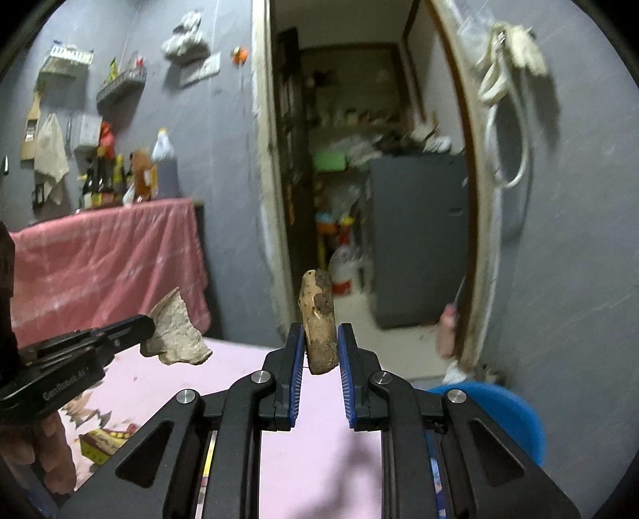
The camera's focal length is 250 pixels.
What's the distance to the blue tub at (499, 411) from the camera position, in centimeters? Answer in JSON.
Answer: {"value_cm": 28.6}
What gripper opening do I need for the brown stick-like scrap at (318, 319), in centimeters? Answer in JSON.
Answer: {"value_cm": 1.7}
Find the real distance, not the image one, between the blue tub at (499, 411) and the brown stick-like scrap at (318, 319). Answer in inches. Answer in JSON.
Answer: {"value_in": 16.9}
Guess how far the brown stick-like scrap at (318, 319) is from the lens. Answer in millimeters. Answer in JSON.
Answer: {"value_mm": 123}
